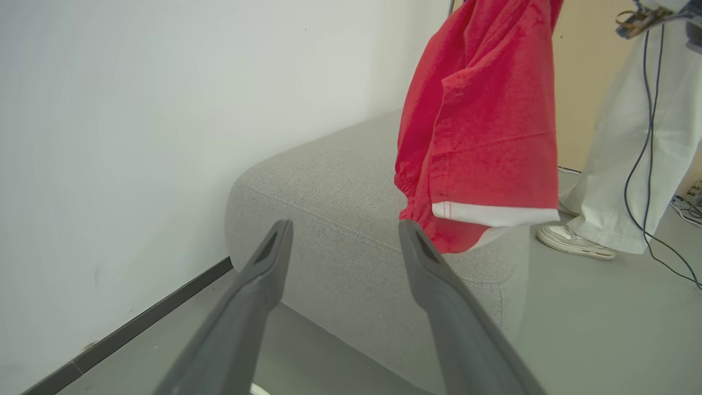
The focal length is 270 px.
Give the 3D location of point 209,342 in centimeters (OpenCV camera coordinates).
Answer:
(-3.2, 3.0, 5.9)

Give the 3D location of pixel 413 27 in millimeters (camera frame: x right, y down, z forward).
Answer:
(269, -781, 1122)

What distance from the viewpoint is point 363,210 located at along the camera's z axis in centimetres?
42.4

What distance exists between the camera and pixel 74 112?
357 millimetres

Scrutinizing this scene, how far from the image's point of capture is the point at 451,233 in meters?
0.267

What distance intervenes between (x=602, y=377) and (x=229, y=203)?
0.894 m

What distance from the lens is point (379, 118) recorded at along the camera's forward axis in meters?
0.920

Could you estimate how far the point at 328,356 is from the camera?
571 mm

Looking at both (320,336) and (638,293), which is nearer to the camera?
(320,336)

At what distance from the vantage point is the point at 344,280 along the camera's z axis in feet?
1.349

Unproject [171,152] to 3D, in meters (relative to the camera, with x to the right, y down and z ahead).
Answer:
(-0.341, -0.108, 0.497)

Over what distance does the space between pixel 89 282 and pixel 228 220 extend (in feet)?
0.851

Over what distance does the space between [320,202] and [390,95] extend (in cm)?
94.4

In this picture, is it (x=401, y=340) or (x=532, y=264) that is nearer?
(x=401, y=340)

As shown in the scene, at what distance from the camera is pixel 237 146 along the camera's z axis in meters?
0.619

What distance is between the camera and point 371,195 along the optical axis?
1.481 feet

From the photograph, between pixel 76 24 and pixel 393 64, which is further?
pixel 393 64

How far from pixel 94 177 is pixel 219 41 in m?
0.322

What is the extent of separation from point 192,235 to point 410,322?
519 mm

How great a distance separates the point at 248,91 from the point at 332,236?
40.2cm

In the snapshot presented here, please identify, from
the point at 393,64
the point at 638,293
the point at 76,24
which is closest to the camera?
the point at 76,24

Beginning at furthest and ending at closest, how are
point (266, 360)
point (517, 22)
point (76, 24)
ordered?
point (266, 360) > point (76, 24) > point (517, 22)

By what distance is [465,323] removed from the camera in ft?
0.213
